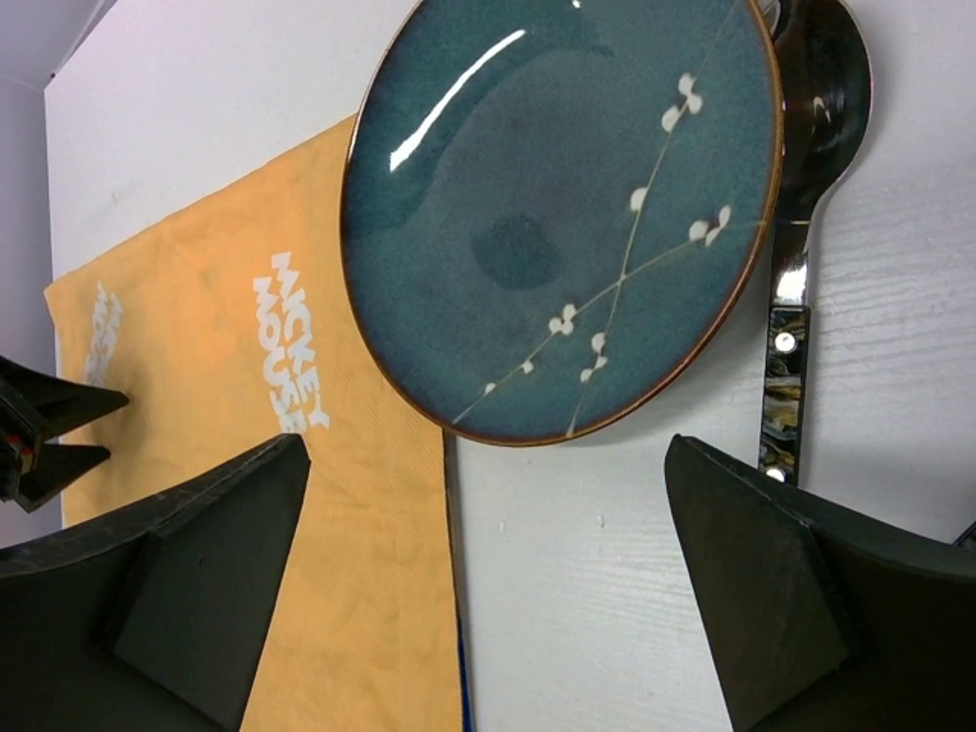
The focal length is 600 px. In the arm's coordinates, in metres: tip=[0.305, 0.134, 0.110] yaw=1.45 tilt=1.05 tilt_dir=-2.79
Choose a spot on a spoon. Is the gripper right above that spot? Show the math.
Spoon: at (793, 275)
Spot straight below the gripper: (661, 422)
Offset right in the image ≈ 0.049 m
Offset up in the image ≈ 0.050 m
Image right, in the arm's axes = (cos(yaw), sin(yaw)) = (cos(1.45), sin(1.45)) = (0.121, 0.993)
Image up, in the arm's axes = (-sin(yaw), cos(yaw)) = (-0.993, 0.121)
Move = offset right * image right + offset up * image up = 0.049 * (0.121, 0.993) + 0.050 * (-0.993, 0.121) = (-0.044, 0.055) m
New position = tip + move = (0.305, 0.134) + (-0.044, 0.055) = (0.261, 0.189) m
Length of the move = sqrt((-0.044)^2 + 0.055^2) = 0.070 m
Lined up (within 0.02 m)? 0.070 >= 0.02, so no
